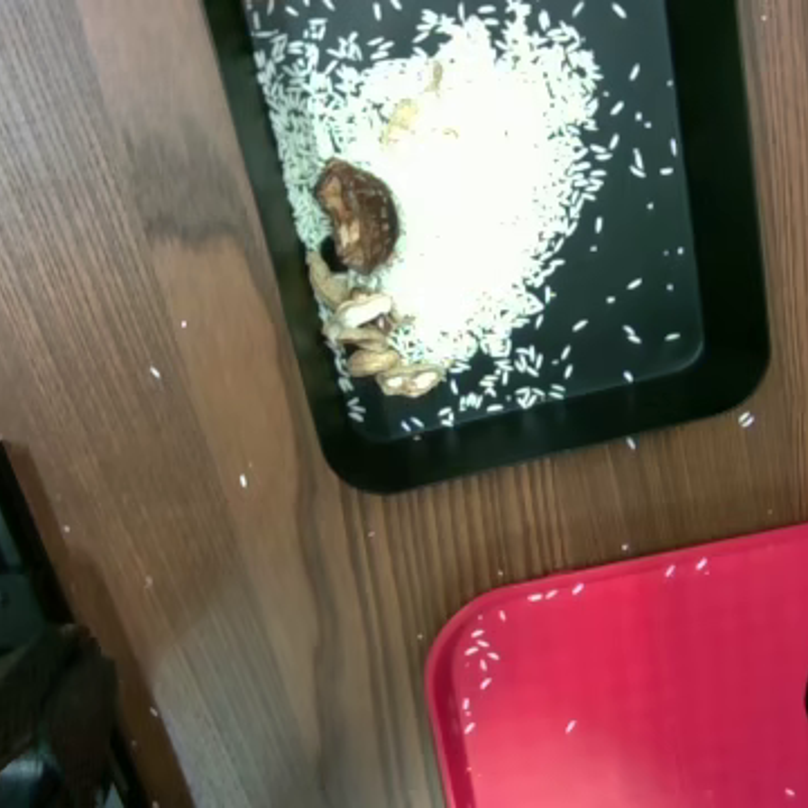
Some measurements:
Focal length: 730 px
Relative to the camera, the black tray at x=696, y=373 sits at a depth of 33.9 centimetres.
I can touch the red tray at x=618, y=674 with my fingertips by moving 8.2 centimetres to the right, 22.1 centimetres down and 20.9 centimetres forward.
Compared with the jaws, the black tray at x=696, y=373 is off to the right.
